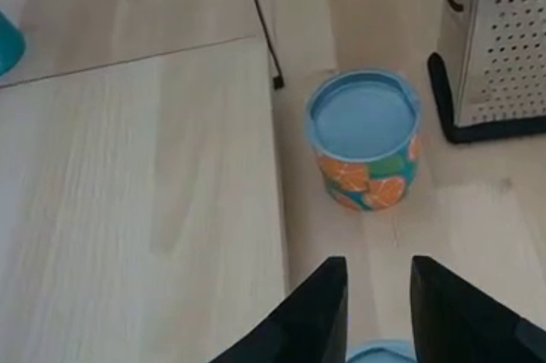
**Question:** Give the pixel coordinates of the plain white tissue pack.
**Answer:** not in the image

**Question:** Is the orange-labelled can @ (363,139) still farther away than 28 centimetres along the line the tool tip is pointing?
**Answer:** no

